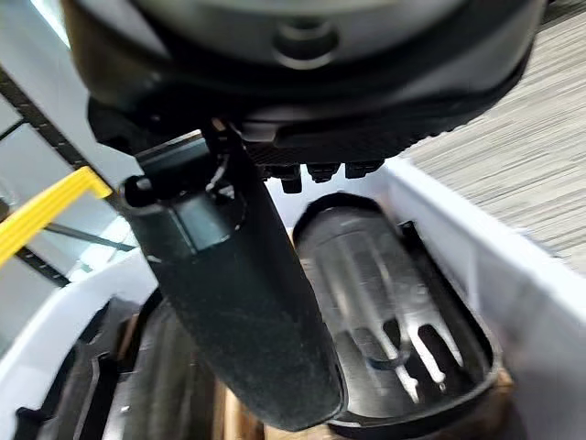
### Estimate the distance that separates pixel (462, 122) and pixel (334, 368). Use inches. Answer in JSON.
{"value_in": 3.1}

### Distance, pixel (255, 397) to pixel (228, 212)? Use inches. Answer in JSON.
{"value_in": 2.2}

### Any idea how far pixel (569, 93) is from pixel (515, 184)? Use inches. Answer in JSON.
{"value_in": 18.7}

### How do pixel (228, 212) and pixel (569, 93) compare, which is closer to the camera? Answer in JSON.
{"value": "pixel (228, 212)"}

